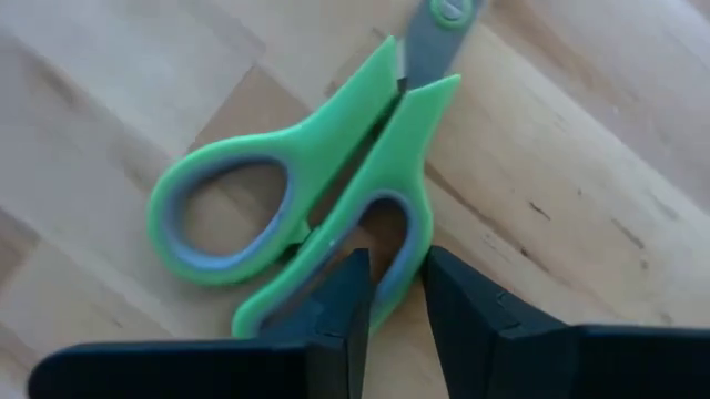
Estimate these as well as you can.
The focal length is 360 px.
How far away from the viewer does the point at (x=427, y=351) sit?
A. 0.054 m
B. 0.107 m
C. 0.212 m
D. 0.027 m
B
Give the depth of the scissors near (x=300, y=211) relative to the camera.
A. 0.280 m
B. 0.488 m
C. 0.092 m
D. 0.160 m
C
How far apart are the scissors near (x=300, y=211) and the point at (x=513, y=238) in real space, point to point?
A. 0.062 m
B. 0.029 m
A
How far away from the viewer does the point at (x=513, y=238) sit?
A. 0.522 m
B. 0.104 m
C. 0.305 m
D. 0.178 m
B
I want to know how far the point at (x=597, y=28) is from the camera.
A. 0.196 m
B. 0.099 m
B
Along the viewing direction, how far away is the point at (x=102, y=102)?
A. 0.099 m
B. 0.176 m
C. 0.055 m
A
